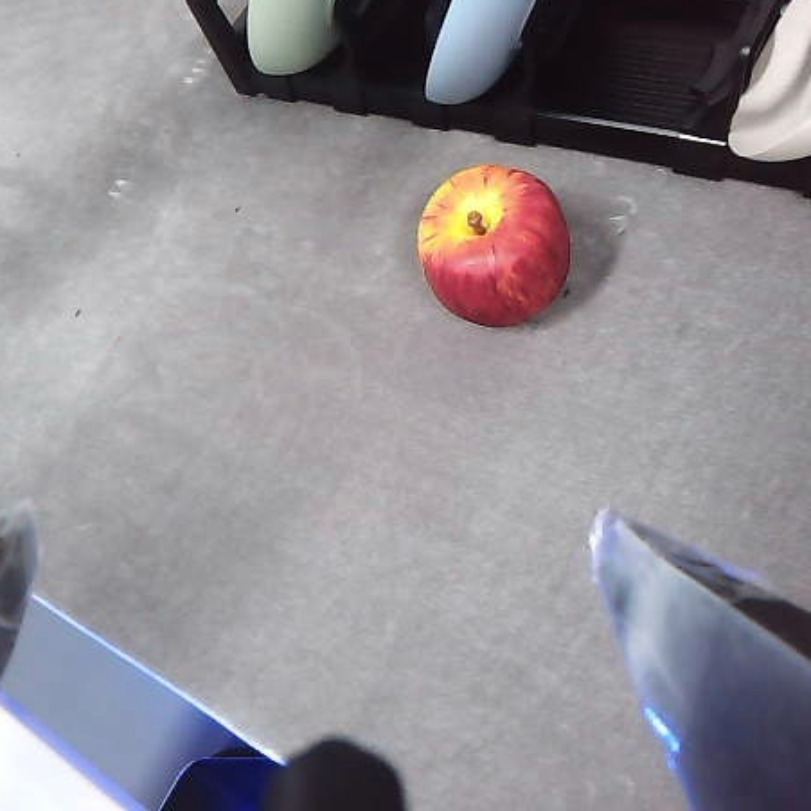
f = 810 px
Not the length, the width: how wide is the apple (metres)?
The apple: about 0.070 m.

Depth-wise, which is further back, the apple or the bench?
That would be the bench.

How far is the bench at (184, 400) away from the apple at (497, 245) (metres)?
Approximately 0.196 m.

